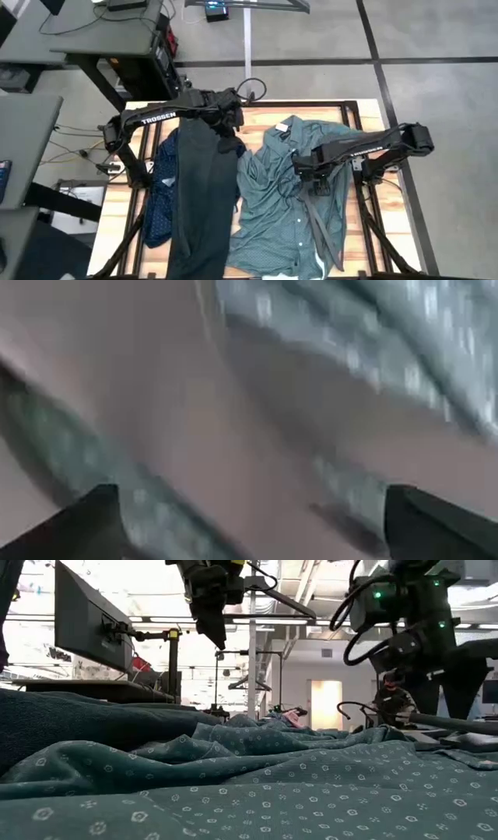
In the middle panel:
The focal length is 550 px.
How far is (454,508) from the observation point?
94 mm

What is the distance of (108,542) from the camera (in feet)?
0.286

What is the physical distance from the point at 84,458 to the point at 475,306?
96 mm

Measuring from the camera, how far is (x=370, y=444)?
13.7cm

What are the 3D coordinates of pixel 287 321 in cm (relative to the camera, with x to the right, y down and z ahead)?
(0.8, -2.2, 12.4)

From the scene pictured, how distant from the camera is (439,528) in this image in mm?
88

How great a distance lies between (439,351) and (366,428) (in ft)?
0.081

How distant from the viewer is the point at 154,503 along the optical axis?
13.6cm

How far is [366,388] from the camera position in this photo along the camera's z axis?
13.1cm

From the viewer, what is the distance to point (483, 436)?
0.454ft

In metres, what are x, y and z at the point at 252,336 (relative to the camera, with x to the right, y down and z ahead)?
(0.001, -0.019, 0.124)

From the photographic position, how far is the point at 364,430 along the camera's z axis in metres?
0.135

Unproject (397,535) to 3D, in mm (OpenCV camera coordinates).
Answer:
(27, 21, 104)

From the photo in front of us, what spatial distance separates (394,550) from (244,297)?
2.40 inches

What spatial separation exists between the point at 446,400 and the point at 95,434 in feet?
0.277

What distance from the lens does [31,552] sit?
0.072 metres
